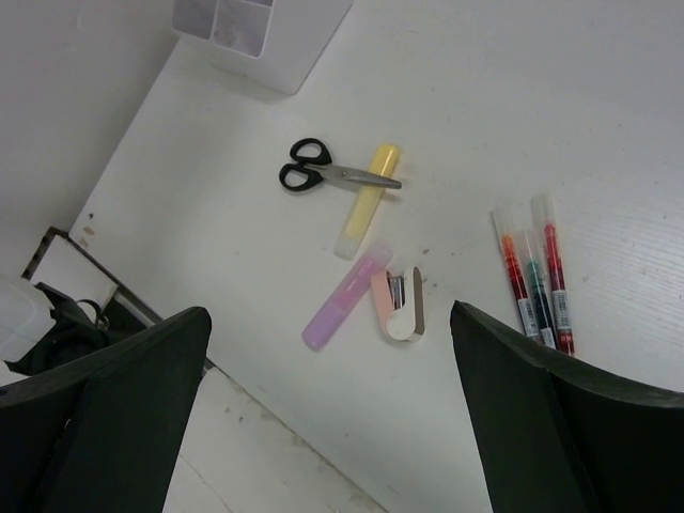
- What distance along the pointing axis separates the jaws from the pink highlighter seen at <340, 304> in centimeters? Tell me briefly.
- Approx. 14.1 centimeters.
- Looking at the image, is the yellow highlighter seen at <383, 165> situated on the gripper's left or right? Tell me briefly.
- I'd say right.
- How much more forward travel do the fingers need to be level with the yellow highlighter seen at <383, 165> in centimeters? Tell me briefly.
- It's 25.5 centimeters.
